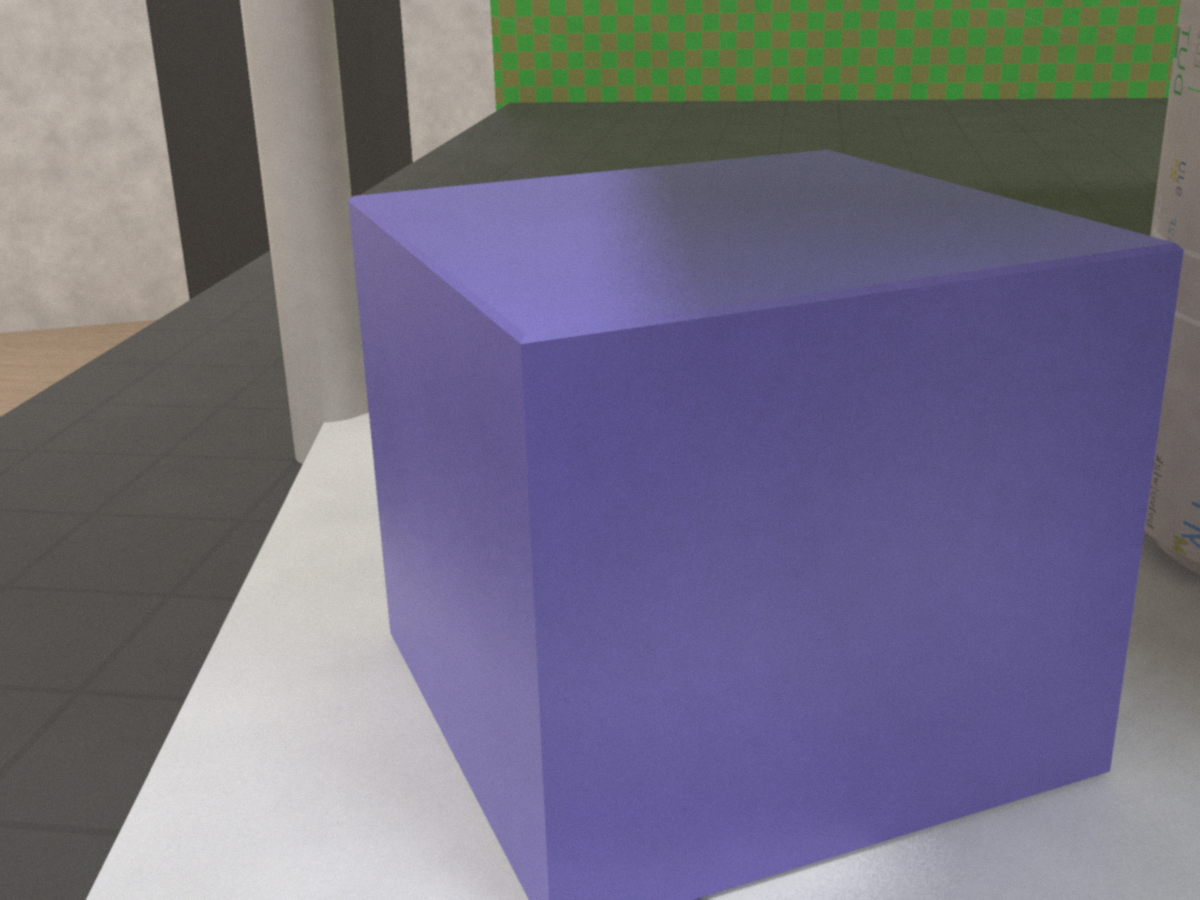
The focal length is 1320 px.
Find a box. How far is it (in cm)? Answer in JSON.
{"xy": [756, 502], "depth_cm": 15.6}
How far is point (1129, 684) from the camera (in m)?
0.22
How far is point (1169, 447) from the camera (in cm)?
25.0
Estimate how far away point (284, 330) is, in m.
0.34
